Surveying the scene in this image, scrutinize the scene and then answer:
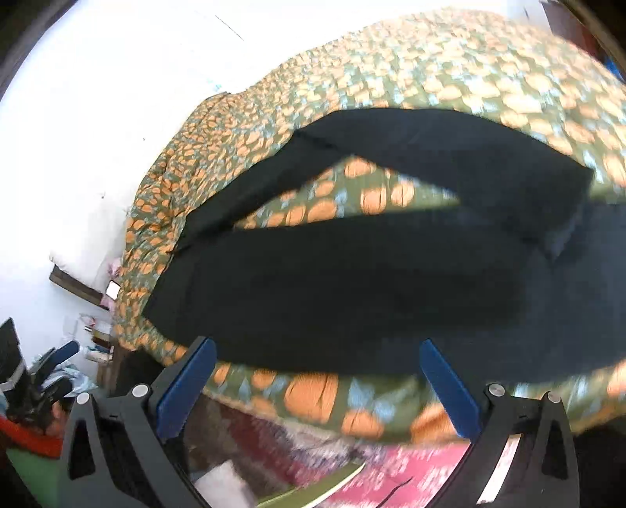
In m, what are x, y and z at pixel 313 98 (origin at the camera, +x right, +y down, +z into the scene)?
(-0.008, -0.465, 0.537)

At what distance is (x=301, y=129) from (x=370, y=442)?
1.532 ft

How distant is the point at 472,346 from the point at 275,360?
162mm

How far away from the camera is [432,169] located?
21.7cm

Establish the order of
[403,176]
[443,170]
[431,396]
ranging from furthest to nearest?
[403,176] > [443,170] > [431,396]

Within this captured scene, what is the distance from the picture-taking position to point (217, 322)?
12.04 inches

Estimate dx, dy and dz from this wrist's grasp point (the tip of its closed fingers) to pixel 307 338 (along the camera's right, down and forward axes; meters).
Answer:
(-0.009, 0.022, 0.067)

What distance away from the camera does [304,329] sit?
20.4 cm

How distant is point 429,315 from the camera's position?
144mm

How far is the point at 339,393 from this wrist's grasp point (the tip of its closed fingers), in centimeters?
6.1

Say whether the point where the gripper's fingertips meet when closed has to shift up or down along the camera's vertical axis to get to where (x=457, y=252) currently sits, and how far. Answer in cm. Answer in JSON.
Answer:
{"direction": "up", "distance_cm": 4.9}

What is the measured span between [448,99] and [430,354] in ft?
1.178

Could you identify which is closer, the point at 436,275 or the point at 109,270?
the point at 436,275

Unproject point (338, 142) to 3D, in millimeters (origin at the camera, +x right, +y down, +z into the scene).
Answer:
(32, -190, 324)

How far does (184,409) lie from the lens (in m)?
0.071

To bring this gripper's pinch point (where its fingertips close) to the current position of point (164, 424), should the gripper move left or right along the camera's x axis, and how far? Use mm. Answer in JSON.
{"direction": "left", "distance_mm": 52}

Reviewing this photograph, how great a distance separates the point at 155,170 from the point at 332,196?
44.87 inches

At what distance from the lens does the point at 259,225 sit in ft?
1.201

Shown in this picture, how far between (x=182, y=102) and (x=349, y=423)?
188.4 centimetres

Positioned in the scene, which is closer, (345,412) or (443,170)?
(345,412)

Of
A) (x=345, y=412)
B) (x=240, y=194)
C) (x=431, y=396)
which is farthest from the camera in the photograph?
(x=240, y=194)

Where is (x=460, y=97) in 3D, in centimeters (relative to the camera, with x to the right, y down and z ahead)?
(21.2, -25.4, 24.0)

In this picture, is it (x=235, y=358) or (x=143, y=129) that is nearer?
(x=235, y=358)

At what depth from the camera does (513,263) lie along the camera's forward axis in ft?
0.412

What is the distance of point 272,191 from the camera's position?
0.388 meters

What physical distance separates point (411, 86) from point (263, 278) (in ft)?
1.355

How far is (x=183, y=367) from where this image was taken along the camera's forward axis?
80 millimetres
